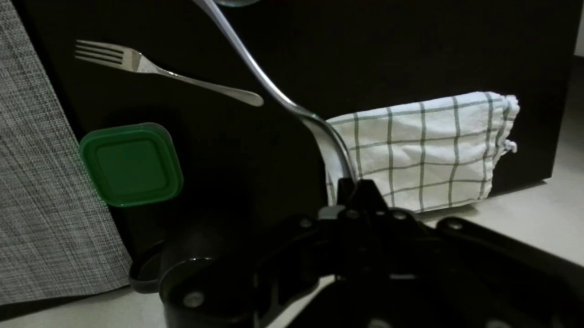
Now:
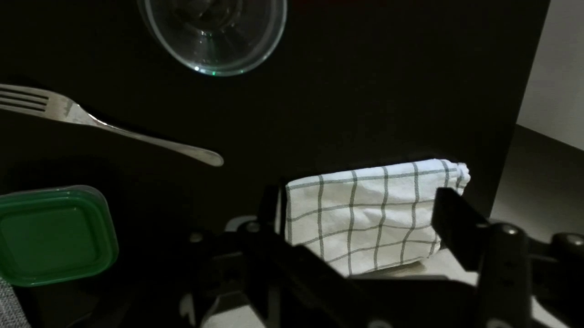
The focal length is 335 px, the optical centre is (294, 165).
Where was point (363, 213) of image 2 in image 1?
[402, 150]
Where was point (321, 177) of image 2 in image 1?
[356, 114]
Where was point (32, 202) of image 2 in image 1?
[116, 134]
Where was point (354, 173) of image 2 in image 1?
[389, 108]
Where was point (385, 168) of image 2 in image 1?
[421, 103]
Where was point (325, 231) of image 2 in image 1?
[365, 169]
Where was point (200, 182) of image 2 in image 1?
[246, 123]
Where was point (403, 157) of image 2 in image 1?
[442, 92]
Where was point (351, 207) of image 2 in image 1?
[389, 144]
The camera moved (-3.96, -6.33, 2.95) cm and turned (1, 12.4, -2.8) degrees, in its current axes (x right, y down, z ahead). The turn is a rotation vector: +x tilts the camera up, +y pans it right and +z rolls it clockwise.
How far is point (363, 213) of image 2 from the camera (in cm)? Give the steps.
Same point in image 1: (402, 150)
Lens distortion: small
With the camera's turn undone = (402, 150) rotated by (-1, -12.4, 2.8) degrees = (326, 160)
Parallax in y = 160 − 213 = -53 px
Pixels from centre = 160 − 165 = -5 px
Depth = (focal length × move down − pixels from centre × move ahead) ÷ parallax = (335 × (-6.33) − (-5) × 2.95) ÷ (-53) = (-2120.55 − (-14.75)) ÷ (-53) = -2105.8 ÷ (-53) = 39.7 cm
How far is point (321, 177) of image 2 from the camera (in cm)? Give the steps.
Same point in image 1: (356, 114)
Lens distortion: small
With the camera's turn undone = (356, 114) rotated by (-1, -12.4, 2.8) degrees = (285, 122)
Parallax in y = 122 − 177 = -55 px
Pixels from centre = 122 − 165 = -43 px
Depth = (focal length × move down − pixels from centre × move ahead) ÷ parallax = (335 × (-6.33) − (-43) × 2.95) ÷ (-55) = (-2120.55 − (-126.85)) ÷ (-55) = -1993.7 ÷ (-55) = 36.2 cm
